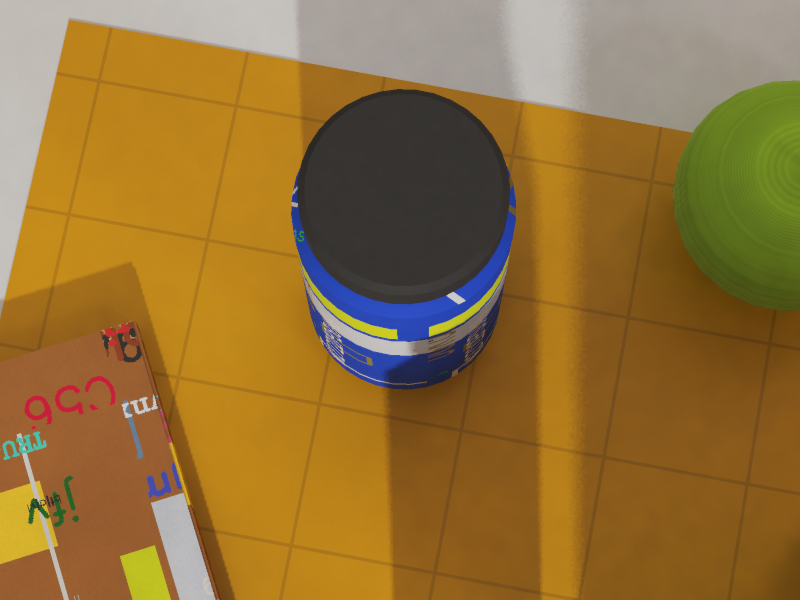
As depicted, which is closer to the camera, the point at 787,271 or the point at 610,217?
the point at 787,271

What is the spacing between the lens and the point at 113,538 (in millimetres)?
709

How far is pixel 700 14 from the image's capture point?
2.481 ft

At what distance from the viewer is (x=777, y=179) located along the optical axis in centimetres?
67.8

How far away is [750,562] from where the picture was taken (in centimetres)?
71.9

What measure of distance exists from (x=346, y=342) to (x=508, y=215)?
7.9cm

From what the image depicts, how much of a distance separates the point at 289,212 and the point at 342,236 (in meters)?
0.143

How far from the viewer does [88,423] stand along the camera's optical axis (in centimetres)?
71.7

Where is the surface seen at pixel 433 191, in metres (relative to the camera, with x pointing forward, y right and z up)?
(0.604, 0.009, 0.028)

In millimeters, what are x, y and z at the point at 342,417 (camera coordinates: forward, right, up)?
(729, -18, -37)

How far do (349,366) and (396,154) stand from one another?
124 mm

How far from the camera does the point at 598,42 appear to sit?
75.4 cm

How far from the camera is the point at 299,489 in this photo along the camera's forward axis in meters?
0.724

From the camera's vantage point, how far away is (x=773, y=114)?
0.686 meters

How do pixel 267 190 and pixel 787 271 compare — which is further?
pixel 267 190

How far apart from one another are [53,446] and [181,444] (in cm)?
4.0

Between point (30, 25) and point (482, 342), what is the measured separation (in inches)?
7.19

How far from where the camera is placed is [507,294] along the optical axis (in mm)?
737

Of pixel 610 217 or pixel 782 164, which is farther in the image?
pixel 610 217

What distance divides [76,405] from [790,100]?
235mm

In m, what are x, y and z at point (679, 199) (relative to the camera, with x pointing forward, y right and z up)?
(0.703, 0.084, 0.030)
